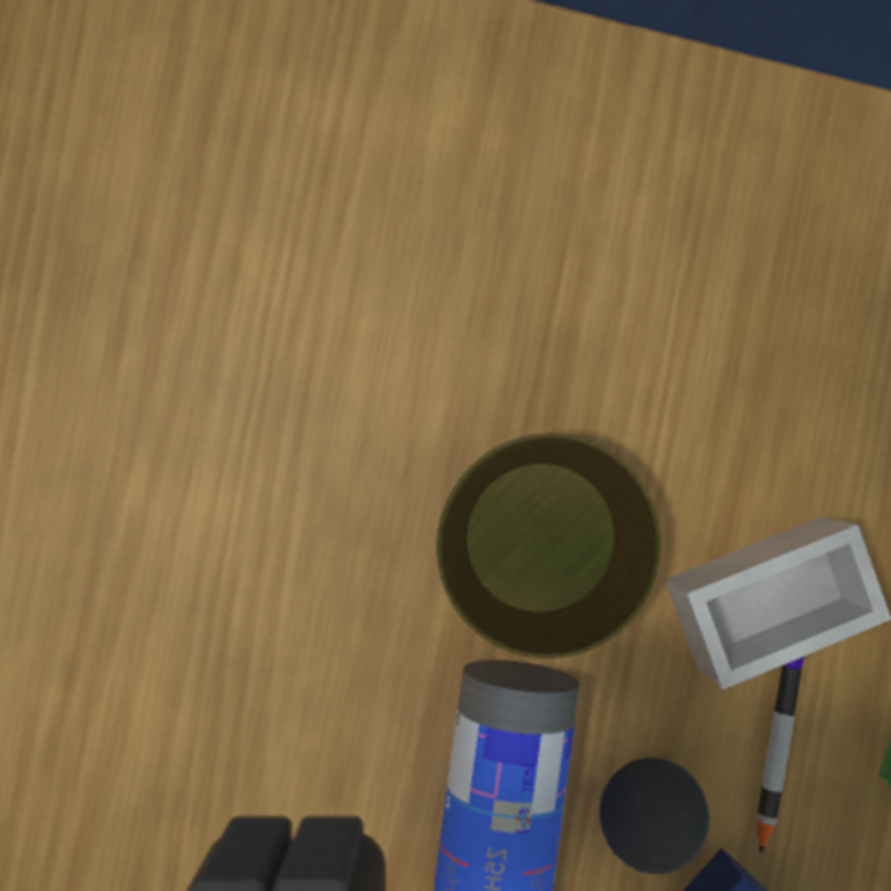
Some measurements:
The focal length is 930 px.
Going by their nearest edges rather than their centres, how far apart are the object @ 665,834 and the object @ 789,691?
Roughly 3.1 centimetres.
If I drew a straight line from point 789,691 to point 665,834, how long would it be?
Roughly 8.2 centimetres.
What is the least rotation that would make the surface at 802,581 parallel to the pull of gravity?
Roughly 90 deg.
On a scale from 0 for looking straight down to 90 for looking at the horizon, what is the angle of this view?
Roughly 2 deg.
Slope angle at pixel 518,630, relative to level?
Roughly 64 deg.
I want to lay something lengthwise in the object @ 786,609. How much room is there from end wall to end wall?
Roughly 6.1 centimetres.
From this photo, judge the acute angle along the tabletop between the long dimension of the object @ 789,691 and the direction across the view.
Roughly 81 deg.
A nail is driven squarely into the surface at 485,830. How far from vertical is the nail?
Roughly 22 deg.
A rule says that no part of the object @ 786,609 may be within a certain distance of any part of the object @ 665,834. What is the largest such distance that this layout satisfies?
Roughly 3.6 centimetres.
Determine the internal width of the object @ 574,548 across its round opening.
Roughly 8.1 centimetres.
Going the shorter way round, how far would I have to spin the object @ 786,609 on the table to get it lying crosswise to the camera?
Roughly 21 deg.
